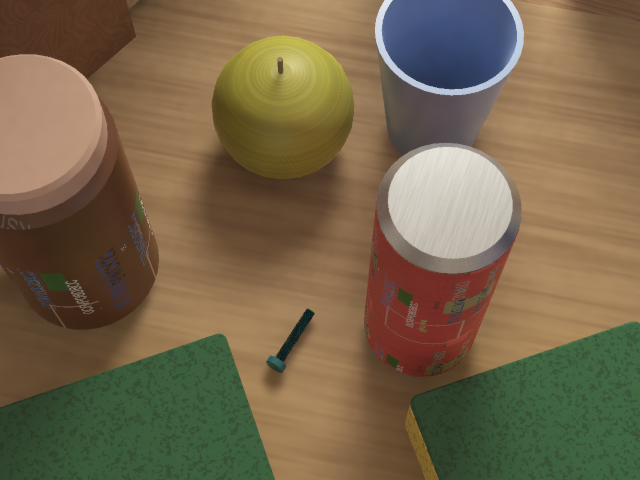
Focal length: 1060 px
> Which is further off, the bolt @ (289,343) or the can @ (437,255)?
That's the bolt.
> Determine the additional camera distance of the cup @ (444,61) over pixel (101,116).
By about 141 mm.
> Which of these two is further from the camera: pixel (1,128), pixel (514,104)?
Pixel (514,104).
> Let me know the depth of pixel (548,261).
The depth is 518 mm.
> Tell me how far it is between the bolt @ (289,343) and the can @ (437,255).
Around 139 mm.
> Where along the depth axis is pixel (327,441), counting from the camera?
Approximately 482 mm.
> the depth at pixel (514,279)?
514 mm, roughly.
